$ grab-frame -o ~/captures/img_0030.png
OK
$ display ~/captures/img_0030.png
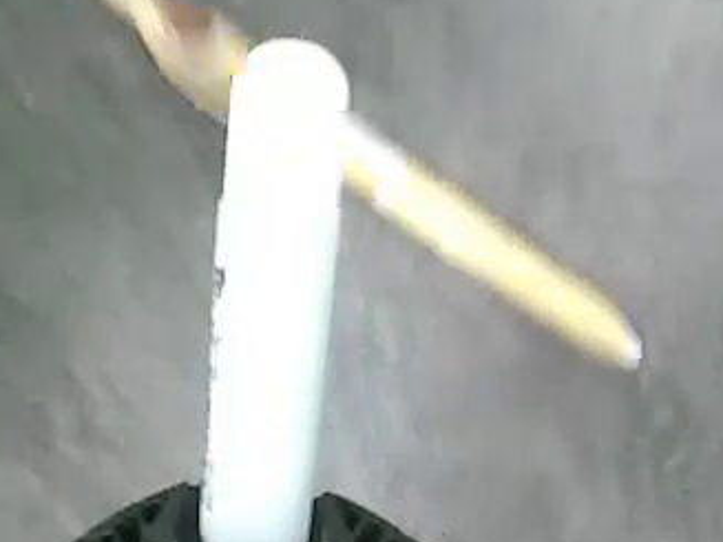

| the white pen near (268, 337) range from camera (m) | 0.112 |
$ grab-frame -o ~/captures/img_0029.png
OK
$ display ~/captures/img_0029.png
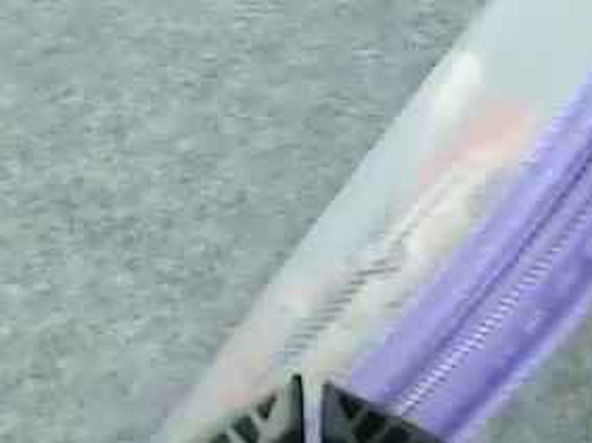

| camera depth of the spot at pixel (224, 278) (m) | 0.350 |
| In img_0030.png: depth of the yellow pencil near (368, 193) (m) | 0.232 |
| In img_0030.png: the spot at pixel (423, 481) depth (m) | 0.230 |
